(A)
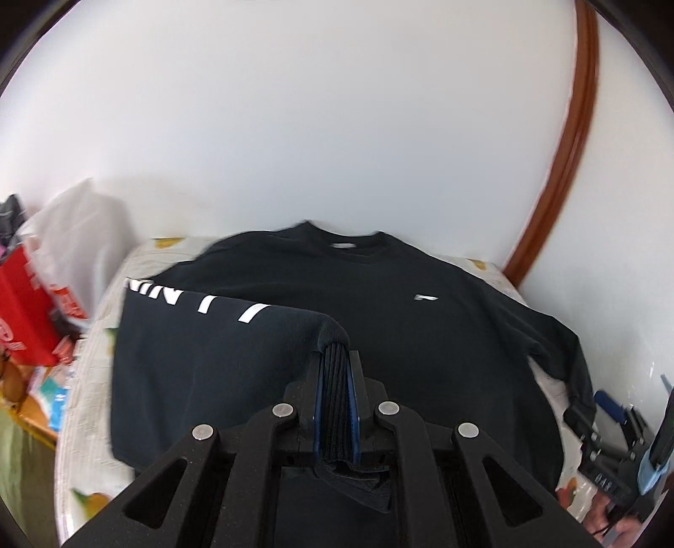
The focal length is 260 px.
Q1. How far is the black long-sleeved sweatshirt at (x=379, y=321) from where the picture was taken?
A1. 37.0 cm

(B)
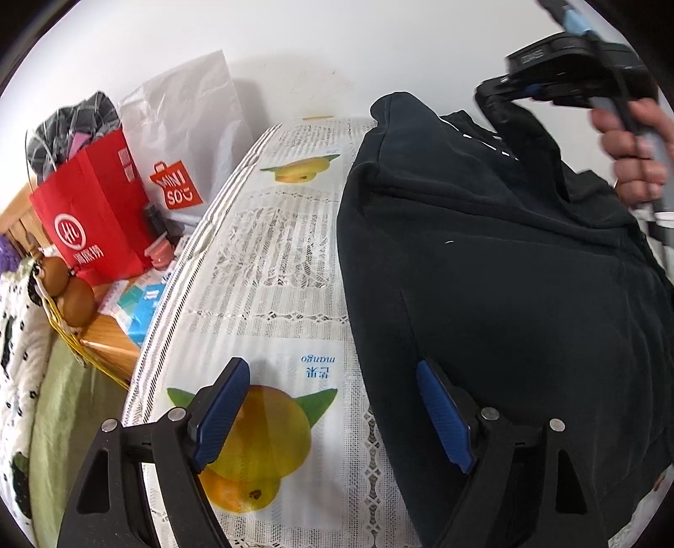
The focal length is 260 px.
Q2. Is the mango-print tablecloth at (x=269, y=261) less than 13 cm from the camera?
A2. no

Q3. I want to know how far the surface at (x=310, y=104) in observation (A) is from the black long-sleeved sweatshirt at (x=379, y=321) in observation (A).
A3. 38.0 cm

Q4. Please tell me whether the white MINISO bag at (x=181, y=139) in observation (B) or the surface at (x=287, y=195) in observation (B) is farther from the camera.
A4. the white MINISO bag at (x=181, y=139) in observation (B)

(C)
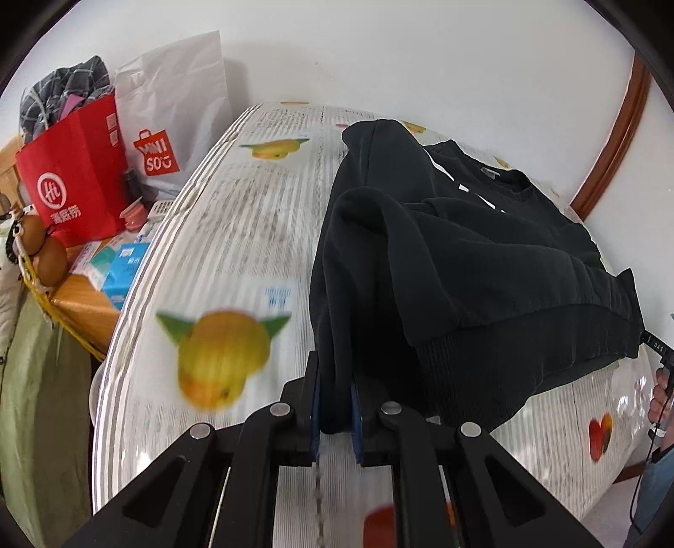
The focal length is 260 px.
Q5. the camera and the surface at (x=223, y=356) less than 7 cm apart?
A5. no

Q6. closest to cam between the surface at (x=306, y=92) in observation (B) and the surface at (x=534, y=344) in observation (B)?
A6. the surface at (x=534, y=344) in observation (B)

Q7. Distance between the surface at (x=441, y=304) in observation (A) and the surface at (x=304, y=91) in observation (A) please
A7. 44.2 cm

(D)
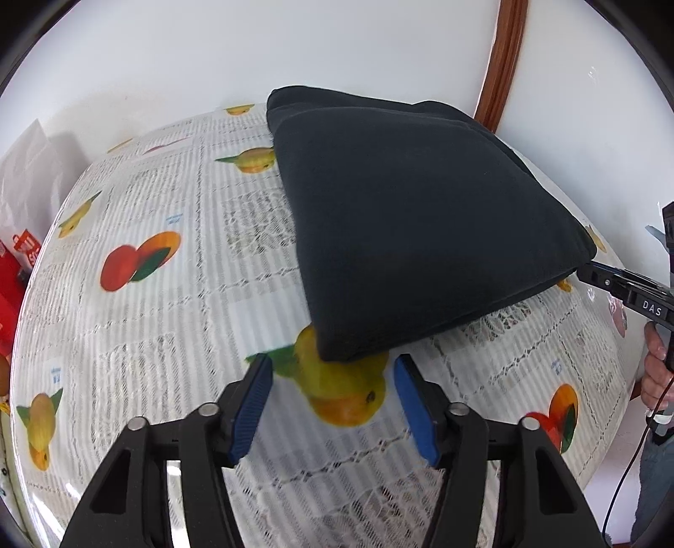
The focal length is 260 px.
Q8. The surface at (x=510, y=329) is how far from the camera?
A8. 15.5 cm

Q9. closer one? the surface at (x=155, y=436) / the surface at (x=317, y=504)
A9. the surface at (x=155, y=436)

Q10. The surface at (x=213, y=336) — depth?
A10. 14.2 cm

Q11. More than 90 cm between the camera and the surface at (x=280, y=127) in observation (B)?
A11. no

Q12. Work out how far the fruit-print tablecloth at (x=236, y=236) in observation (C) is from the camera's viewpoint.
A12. 19.4 cm

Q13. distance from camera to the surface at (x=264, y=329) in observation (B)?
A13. 14.1 cm

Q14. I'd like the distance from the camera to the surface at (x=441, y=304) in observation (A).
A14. 42.9 cm

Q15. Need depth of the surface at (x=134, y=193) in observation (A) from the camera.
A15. 38.0 cm

